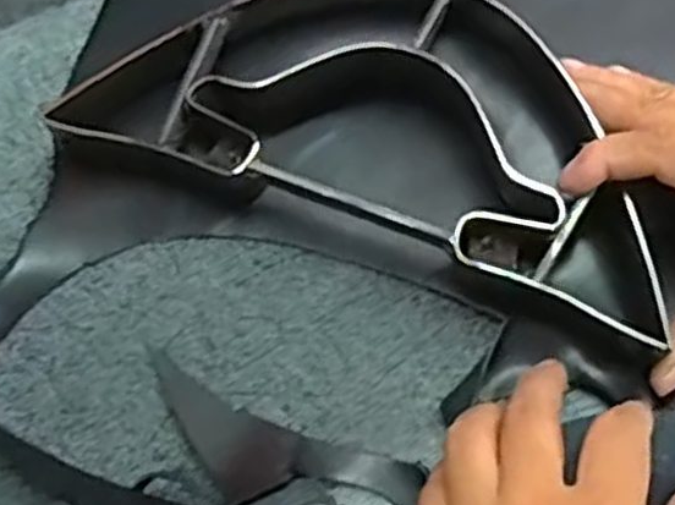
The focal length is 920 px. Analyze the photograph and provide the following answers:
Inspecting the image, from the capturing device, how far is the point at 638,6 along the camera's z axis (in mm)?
444

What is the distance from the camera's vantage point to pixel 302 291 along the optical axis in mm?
393

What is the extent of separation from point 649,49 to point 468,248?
15.3 cm

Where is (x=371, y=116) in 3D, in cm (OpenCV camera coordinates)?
(1.6, -6.2, 42.4)

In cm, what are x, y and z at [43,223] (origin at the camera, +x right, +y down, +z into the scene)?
(-12.7, -1.3, 40.6)

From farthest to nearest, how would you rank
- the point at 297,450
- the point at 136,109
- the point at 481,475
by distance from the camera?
the point at 136,109, the point at 297,450, the point at 481,475

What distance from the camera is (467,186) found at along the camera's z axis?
40.8 centimetres

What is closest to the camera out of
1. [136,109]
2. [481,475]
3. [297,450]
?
[481,475]

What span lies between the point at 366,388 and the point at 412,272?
0.05m

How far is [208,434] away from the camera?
37.1 centimetres

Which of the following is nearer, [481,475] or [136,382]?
[481,475]

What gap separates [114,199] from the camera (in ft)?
1.35

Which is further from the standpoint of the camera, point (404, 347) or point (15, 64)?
point (15, 64)

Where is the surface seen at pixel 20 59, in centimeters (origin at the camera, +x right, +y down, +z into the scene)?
(-14.8, -9.0, 43.9)

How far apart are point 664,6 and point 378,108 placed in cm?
15.0

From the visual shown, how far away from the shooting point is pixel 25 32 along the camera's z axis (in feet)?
1.46

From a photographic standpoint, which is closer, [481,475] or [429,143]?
[481,475]

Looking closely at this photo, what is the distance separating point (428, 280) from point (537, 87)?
10.1 centimetres

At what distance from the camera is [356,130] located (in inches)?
16.64

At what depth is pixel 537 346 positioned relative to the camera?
0.38 meters

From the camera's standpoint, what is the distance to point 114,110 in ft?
1.33

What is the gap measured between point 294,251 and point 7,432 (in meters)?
0.13

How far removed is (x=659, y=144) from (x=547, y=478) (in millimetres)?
129
